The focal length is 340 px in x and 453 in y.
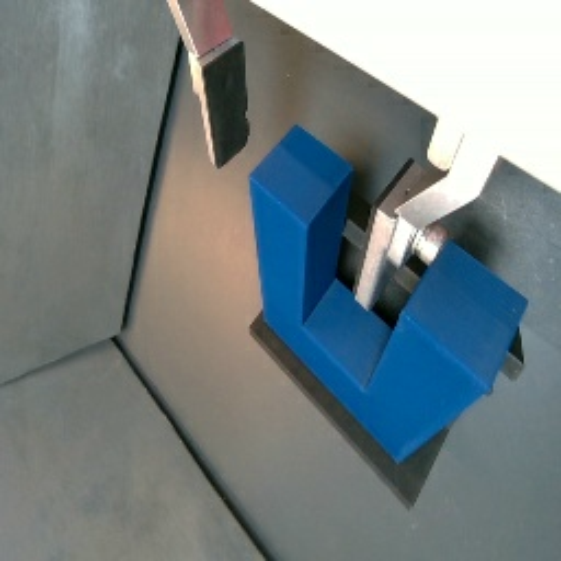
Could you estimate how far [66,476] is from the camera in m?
0.327

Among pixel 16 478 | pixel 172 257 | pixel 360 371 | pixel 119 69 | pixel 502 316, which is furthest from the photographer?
pixel 16 478

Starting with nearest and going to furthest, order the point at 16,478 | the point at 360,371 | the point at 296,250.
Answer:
1. the point at 296,250
2. the point at 360,371
3. the point at 16,478

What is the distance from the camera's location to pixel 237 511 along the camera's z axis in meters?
0.310

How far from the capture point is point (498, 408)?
18.5 centimetres

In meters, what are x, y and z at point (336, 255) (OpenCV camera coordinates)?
(0.032, -0.009, 0.174)

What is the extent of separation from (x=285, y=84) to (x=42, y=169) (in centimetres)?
21.2

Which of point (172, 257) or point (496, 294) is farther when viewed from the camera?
point (172, 257)

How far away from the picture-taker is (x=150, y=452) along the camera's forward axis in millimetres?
327

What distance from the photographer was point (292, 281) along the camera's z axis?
160mm

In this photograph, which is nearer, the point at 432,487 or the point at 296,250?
the point at 296,250

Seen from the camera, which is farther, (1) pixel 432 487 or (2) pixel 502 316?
(1) pixel 432 487

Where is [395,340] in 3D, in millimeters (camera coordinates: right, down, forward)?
(44, 16, 123)

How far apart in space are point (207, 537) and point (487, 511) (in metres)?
0.220

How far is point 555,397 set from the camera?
170 millimetres

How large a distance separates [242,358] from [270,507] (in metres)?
0.099

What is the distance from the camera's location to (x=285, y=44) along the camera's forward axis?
0.222 metres

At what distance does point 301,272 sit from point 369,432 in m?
0.092

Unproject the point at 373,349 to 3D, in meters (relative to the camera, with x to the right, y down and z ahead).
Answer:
(0.051, 0.027, 0.175)

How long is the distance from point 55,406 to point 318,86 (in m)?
0.347

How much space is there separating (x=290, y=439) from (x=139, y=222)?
0.644 feet

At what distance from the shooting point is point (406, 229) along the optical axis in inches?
4.28

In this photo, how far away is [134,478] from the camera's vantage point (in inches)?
12.60
